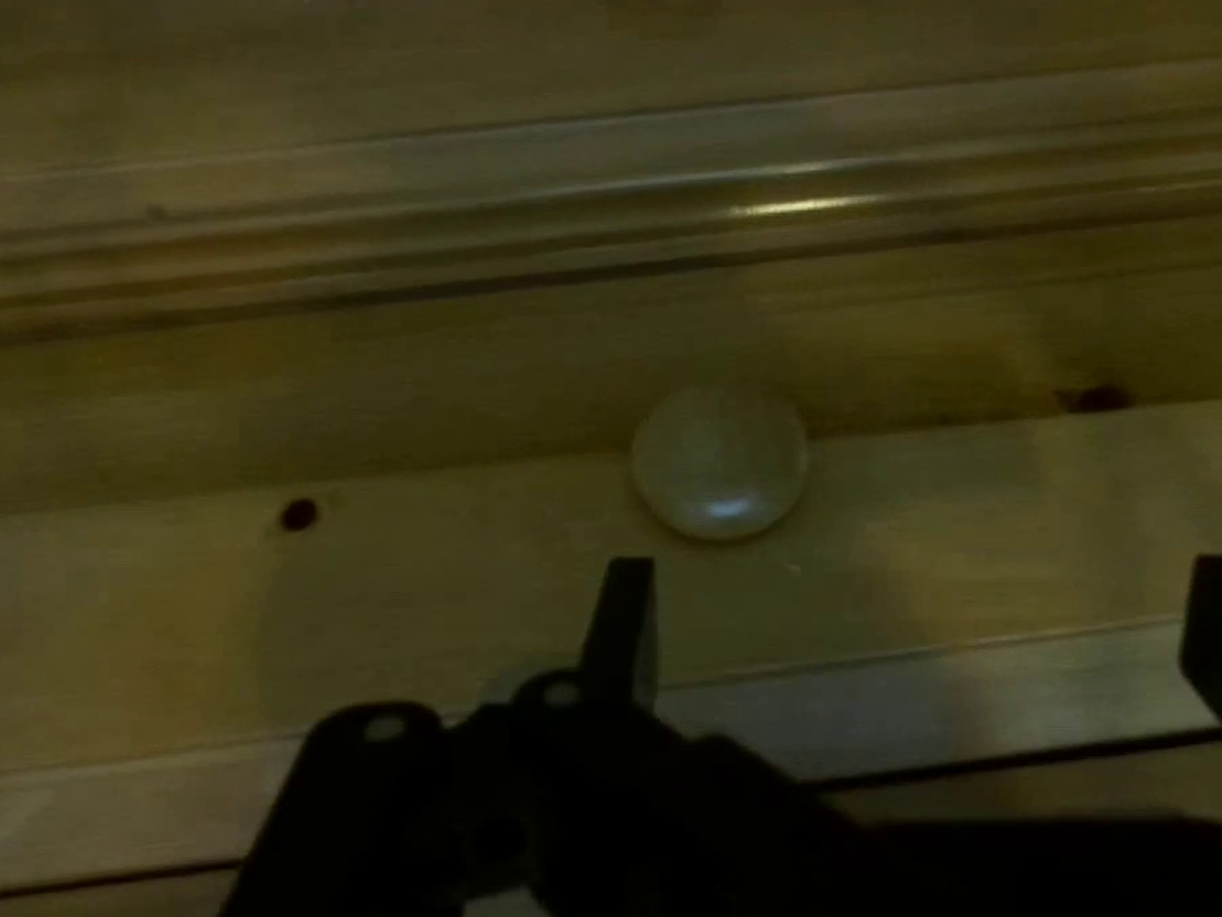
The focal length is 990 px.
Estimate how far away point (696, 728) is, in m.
0.23
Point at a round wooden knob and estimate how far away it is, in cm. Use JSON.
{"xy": [720, 439], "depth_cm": 24.5}
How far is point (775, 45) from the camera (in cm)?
33.2
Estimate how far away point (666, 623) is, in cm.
23.8
